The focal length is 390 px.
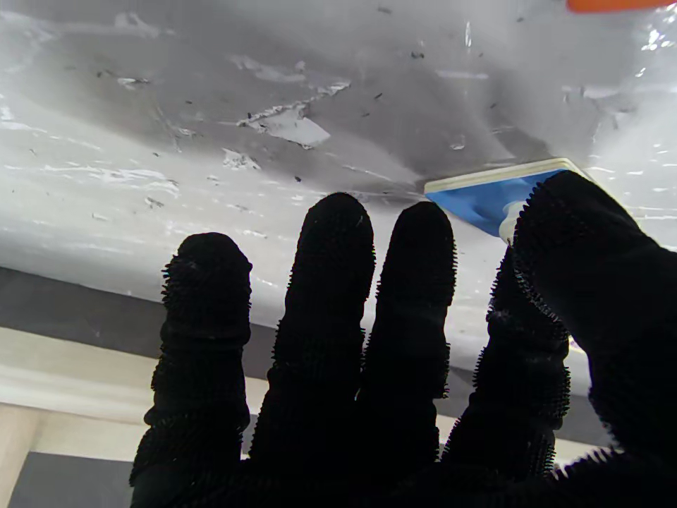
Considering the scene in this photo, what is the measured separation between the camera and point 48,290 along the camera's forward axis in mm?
383

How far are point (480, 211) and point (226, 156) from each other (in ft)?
0.23

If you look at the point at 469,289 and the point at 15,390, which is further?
the point at 15,390

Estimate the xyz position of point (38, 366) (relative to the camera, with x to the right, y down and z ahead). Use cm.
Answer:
(-27.3, 10.3, 36.7)

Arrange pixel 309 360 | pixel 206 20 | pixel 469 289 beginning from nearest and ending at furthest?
1. pixel 206 20
2. pixel 309 360
3. pixel 469 289

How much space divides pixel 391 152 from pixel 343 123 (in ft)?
0.04

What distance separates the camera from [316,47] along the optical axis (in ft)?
0.21

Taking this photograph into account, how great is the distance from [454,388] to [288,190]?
0.55m

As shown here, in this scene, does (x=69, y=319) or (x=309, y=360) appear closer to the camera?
(x=309, y=360)

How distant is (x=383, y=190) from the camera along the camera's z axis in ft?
0.35

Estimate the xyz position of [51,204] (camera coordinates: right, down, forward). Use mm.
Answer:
(-120, -21, 170)

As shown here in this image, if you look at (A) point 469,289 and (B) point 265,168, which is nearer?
(B) point 265,168

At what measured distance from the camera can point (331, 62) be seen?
6.8cm

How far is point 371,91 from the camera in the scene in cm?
7.2

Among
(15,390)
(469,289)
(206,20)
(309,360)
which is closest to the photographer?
(206,20)

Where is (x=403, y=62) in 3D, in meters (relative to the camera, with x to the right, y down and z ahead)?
(0.011, -0.032, 0.065)

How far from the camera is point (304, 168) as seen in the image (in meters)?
0.10

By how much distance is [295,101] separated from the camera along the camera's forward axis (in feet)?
0.26

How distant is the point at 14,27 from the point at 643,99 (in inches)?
4.42

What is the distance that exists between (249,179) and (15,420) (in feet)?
1.28

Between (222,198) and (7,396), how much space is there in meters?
0.36

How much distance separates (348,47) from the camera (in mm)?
64

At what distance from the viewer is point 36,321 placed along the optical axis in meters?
0.38
